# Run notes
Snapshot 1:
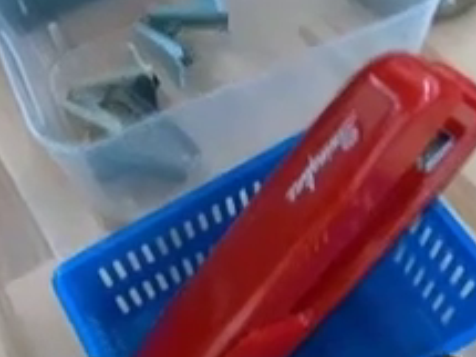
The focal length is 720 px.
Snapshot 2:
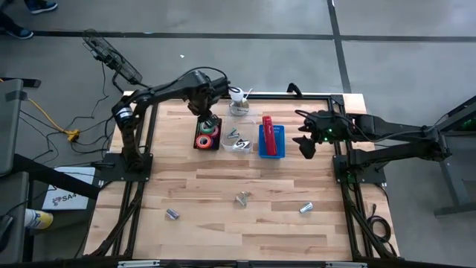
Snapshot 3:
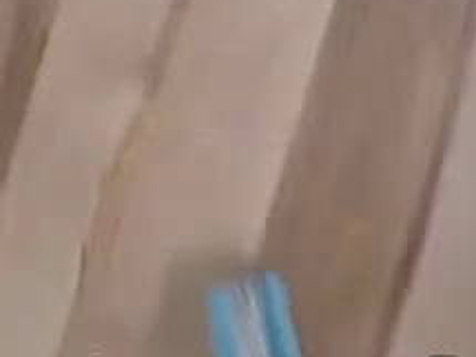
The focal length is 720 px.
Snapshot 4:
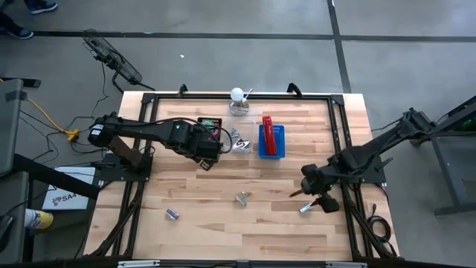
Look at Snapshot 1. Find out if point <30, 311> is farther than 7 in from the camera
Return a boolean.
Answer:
true
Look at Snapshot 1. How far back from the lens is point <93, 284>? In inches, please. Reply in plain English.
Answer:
Roughly 11.9 in from the viewpoint.
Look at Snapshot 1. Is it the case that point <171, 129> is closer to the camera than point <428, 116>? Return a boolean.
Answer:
false
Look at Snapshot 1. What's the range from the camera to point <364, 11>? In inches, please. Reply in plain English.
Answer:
Looks like 16.8 in.
